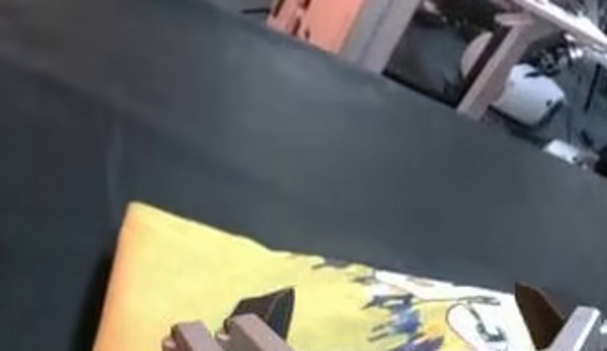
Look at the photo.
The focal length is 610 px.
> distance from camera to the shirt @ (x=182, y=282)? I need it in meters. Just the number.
0.299
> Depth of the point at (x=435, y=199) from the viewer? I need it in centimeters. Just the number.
49.1
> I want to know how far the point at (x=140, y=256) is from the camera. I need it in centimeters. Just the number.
29.4
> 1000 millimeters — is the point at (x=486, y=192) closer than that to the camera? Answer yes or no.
yes
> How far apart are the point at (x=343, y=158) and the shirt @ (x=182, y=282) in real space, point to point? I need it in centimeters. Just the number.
20.9
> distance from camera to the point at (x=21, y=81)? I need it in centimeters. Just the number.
38.8
